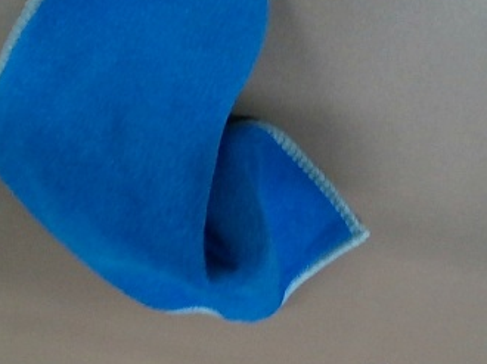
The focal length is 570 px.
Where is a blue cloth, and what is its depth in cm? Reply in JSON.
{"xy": [198, 210], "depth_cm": 20.2}
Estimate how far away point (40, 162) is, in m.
0.243
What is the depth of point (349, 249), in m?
0.288
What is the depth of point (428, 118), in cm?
25.2
